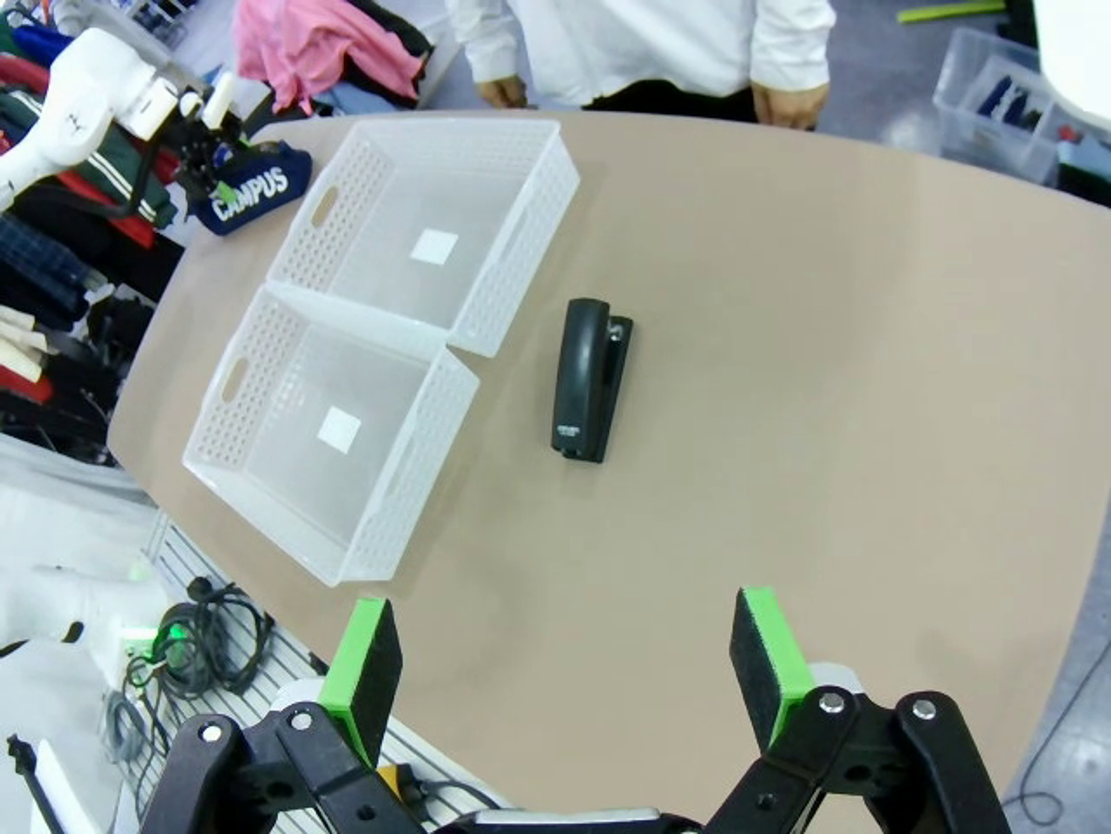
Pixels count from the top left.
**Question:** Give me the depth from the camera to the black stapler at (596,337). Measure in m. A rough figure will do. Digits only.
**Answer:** 0.45

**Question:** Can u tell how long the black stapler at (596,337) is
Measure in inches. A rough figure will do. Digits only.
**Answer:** 4

